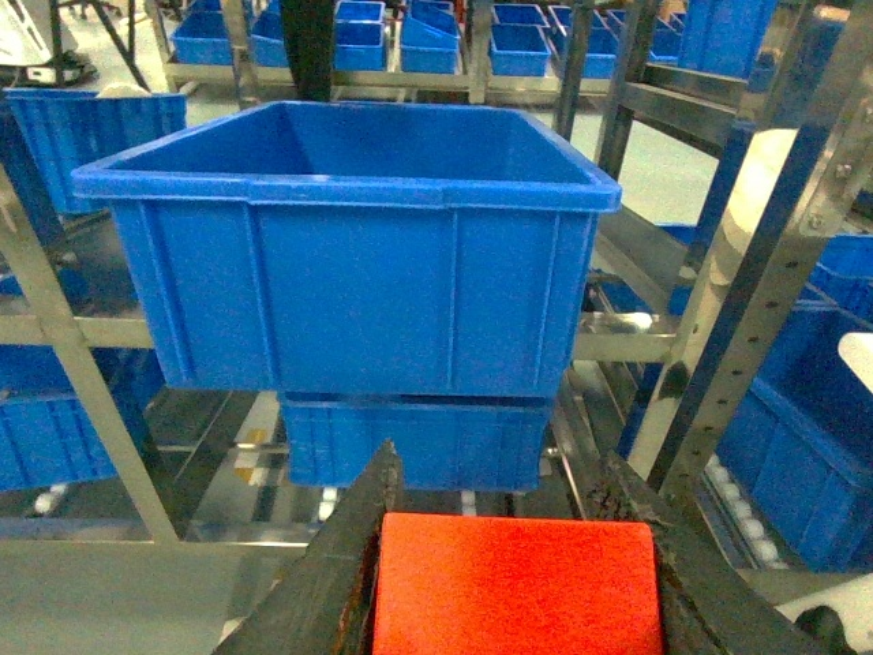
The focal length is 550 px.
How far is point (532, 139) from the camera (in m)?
0.623
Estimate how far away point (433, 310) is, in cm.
40.9
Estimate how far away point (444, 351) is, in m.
0.436
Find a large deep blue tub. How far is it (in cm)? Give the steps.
Pixel: (356, 246)
Edges: (123, 244), (589, 252)
Span in pixels = √((589 - 123)² + (252 - 244)²) = 466 px
Physical span ≈ 31.1 cm
Depth = focal length × physical span / span in pixels = 550 × 31.1 / 466 = 36.7 cm
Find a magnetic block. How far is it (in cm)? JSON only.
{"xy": [519, 588], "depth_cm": 6.6}
